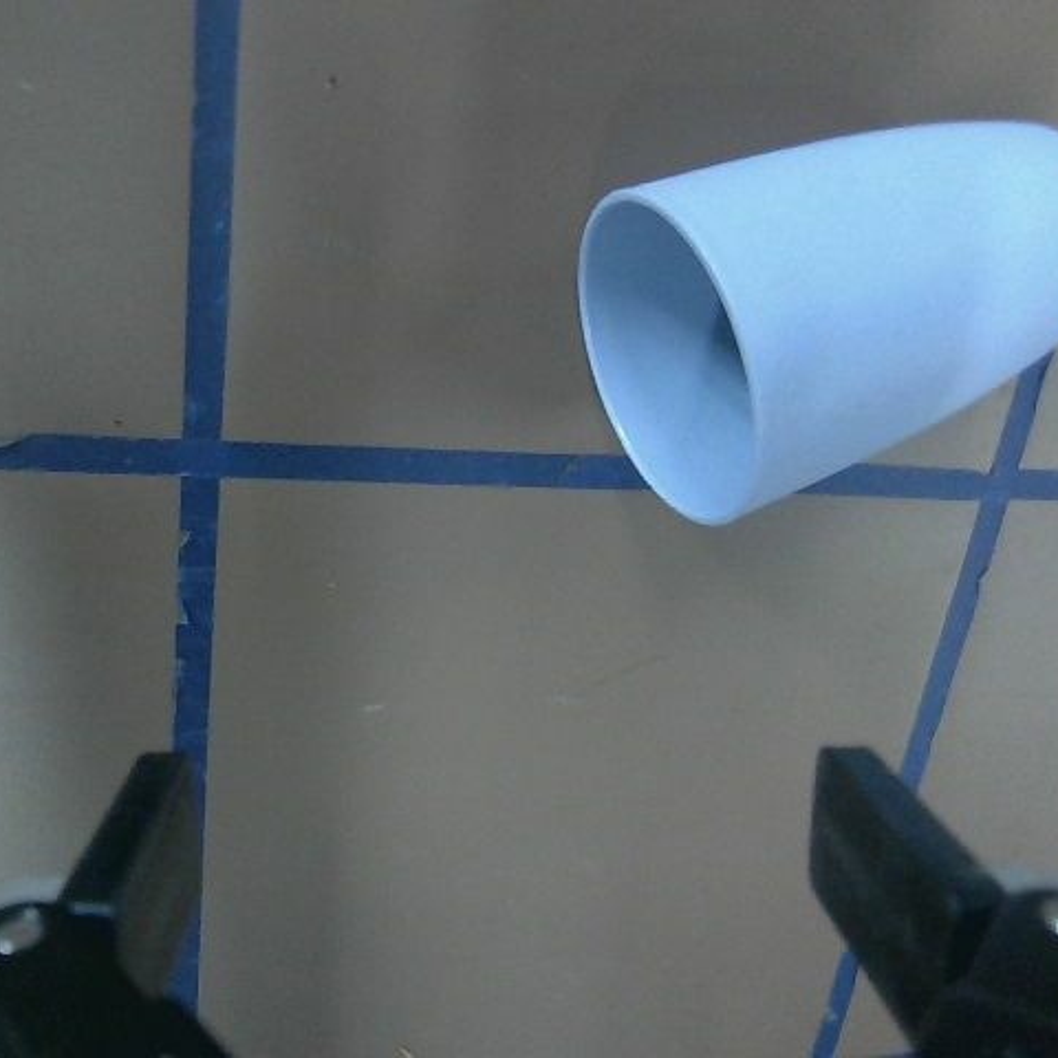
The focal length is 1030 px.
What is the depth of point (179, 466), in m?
0.245
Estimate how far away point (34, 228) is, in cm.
21.8
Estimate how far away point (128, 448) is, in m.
0.239
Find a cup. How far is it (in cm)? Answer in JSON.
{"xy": [794, 307], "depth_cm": 20.9}
